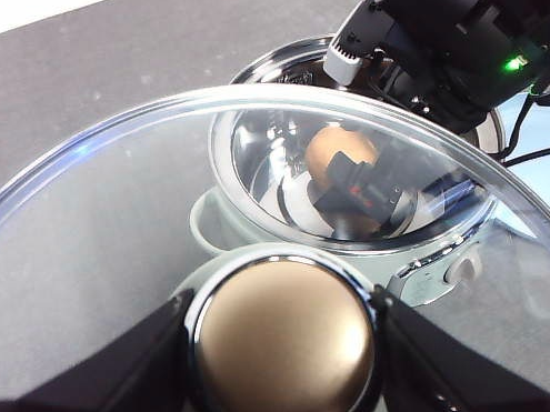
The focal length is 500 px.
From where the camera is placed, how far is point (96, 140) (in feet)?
0.587

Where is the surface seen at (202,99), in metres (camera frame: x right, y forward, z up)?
(-0.027, 0.187, 0.039)

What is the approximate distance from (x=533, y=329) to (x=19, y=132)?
24.23 inches

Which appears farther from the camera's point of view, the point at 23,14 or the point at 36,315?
the point at 23,14

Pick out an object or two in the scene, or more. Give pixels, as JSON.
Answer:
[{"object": "glass lid", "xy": [87, 224]}]

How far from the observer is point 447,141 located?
7.32 inches

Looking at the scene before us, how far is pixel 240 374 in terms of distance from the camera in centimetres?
10.2

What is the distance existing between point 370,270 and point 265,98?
0.122 metres

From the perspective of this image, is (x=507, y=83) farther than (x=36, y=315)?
No

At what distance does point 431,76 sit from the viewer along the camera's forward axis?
326 millimetres

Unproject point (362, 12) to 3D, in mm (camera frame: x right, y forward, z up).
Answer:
(57, 325, 125)

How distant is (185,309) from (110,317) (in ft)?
1.166

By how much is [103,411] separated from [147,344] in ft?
0.070

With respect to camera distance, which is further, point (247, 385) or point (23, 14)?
point (23, 14)

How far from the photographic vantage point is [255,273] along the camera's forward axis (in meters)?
0.110

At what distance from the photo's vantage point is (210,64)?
26.71 inches

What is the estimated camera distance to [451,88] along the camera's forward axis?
0.324 m

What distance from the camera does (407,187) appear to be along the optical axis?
22.4cm
